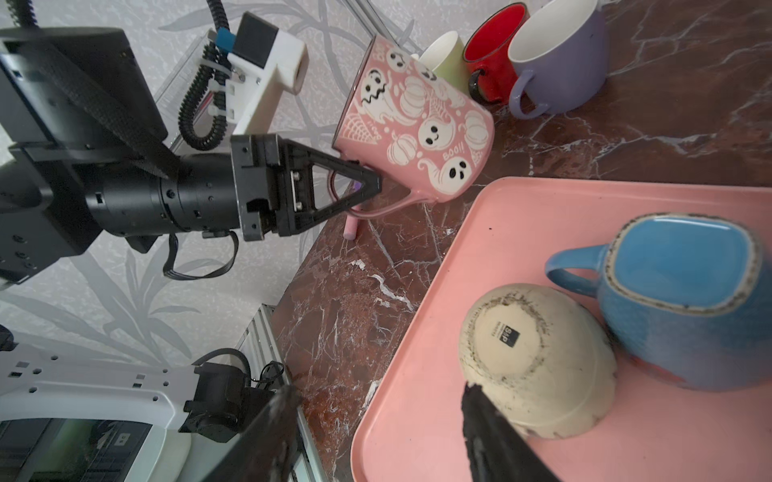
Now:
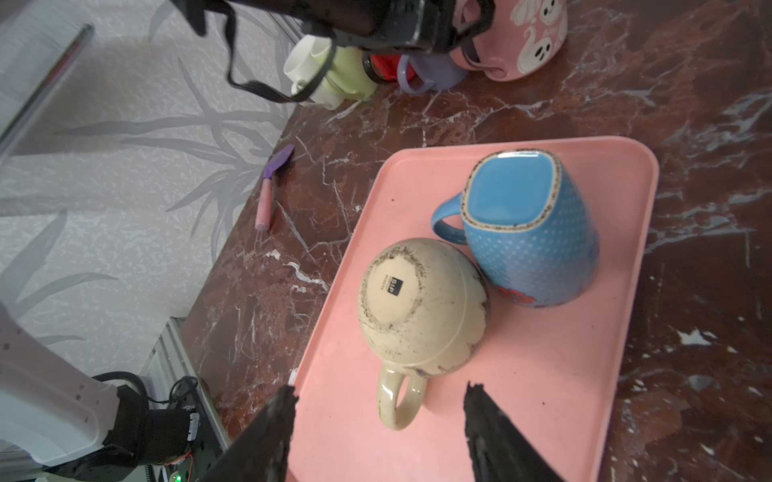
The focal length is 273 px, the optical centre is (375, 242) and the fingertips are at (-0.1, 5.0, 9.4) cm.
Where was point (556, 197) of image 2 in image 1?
[754, 284]
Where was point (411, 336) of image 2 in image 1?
[528, 395]
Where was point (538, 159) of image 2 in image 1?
[726, 232]
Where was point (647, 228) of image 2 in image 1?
out of view
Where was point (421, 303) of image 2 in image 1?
[543, 363]
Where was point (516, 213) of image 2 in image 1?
[687, 291]
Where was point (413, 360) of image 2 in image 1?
[526, 419]
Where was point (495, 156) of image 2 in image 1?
[655, 218]
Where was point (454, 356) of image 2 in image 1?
[574, 426]
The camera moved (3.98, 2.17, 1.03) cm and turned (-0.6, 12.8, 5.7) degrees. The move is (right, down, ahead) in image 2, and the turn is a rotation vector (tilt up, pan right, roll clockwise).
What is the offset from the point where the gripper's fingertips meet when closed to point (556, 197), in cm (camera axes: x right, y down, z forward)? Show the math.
Match in image 1: (754, 284)
Lens distortion: small
Corrected for the turn = (754, 284) rotated by (0.6, -12.8, -5.7) degrees = (617, 245)
Disparity in x = 617 − 556 = 61 px
Pixels from centre = 617 − 375 = 242 px
Depth = (focal length × move right − pixels from centre × move ahead) / disparity = (273 × 3.98 − 242 × 1.03) / 61 = (1086.54 − 249.26) / 61 = 837.28 / 61 = 13.7 cm
Right of the camera ≈ 9.1 cm
Down from the camera ≈ -2.1 cm
From the fingertips = (right, down, depth) − fingertips = (9.1, -2.1, 13.7) − (-0.1, 5.0, 9.4) = (9.2, -7.1, 4.3) cm
Between the fingers? no
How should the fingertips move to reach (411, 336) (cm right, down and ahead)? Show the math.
Match in image 1: (528, 395)
Lens distortion: small
Corrected for the turn = (528, 395) rotated by (0.6, -12.8, -5.7) degrees = (468, 365)
Disparity in x = 468 − 411 = 57 px
Pixels from centre = 468 − 375 = 93 px
Depth = (focal length × move right − pixels from centre × move ahead) / disparity = (273 × 3.98 − 93 × 1.03) / 57 = (1086.54 − 95.79) / 57 = 990.75 / 57 = 17.4 cm
Right of the camera ≈ 2.3 cm
Down from the camera ≈ 5.6 cm
From the fingertips = (right, down, depth) − fingertips = (2.3, 5.6, 17.4) − (-0.1, 5.0, 9.4) = (2.4, 0.6, 8.0) cm
Between the fingers? no
